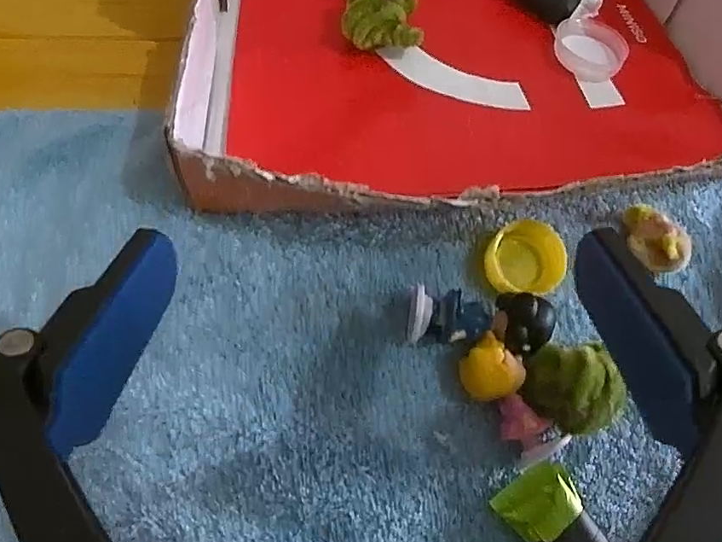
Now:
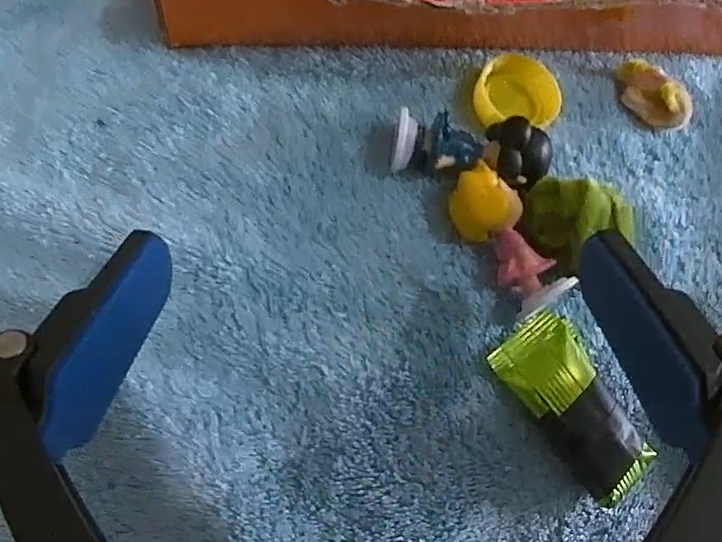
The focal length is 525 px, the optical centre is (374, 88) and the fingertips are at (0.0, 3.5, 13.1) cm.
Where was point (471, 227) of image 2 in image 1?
[479, 392]
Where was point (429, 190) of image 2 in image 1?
[442, 354]
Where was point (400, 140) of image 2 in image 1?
[416, 318]
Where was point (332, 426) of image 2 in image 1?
out of view
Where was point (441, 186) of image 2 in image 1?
[453, 350]
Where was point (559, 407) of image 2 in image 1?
[548, 537]
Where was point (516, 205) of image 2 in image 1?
[520, 373]
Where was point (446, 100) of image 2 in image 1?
[459, 264]
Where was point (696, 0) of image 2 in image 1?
[702, 167]
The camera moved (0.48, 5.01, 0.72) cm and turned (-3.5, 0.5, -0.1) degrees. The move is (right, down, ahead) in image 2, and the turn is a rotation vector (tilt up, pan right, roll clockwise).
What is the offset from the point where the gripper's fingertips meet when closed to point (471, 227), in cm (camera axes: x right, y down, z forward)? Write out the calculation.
Match in image 1: (479, 392)
Lens distortion: too large to triangulate
Depth ≈ 14.6 cm
Right of the camera ≈ 2.8 cm
Down from the camera ≈ 4.0 cm
Offset = (right, down, depth) - fingertips = (2.8, 4.0, 14.6) - (0.0, 3.5, 13.1) = (2.8, 0.5, 1.5) cm
Is that point where the fingertips would close? maybe
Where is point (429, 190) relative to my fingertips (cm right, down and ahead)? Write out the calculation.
Match in image 1: (442, 354)
Lens distortion: too large to triangulate
Depth ≈ 16.1 cm
Right of the camera = (x - centre x) * depth / focal length = (429 - 374) * 16.1 / 525 = 1.7 cm
Down from the camera = (y - centre y) * depth / focal length = (190 - 88) * 16.1 / 525 = 3.1 cm
Offset = (right, down, depth) - fingertips = (1.7, 3.1, 16.1) - (0.0, 3.5, 13.1) = (1.7, -0.4, 3.0) cm
Is that point where the fingertips would close? no
